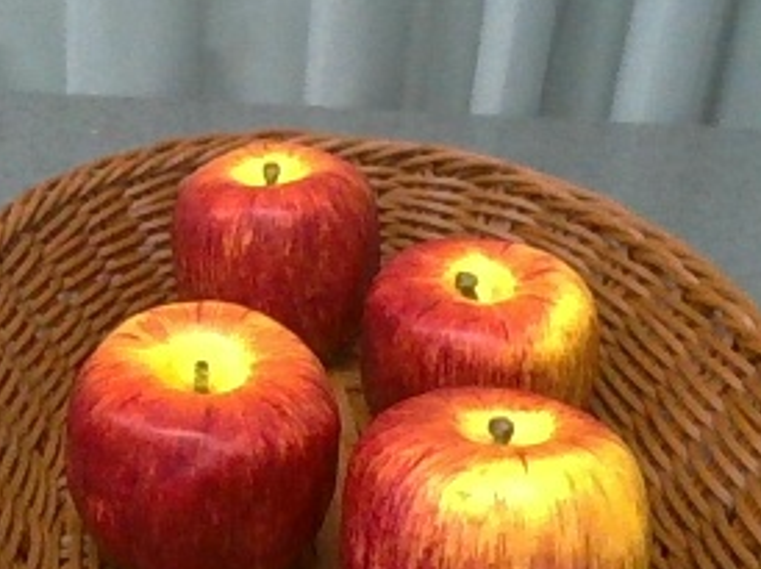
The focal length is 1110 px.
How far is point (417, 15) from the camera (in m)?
0.666
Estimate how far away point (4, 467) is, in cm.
30.4
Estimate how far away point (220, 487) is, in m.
0.249
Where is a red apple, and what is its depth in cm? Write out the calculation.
Position in the image: (459, 309)
Edges: (362, 327), (596, 317)
Size in pixels = √((596 - 362)² + (327 - 317)²) = 234 px
Physical size ≈ 6.5 cm
Depth = focal length · physical size / size in pixels = 1110 · 6.5 / 234 = 30.8 cm
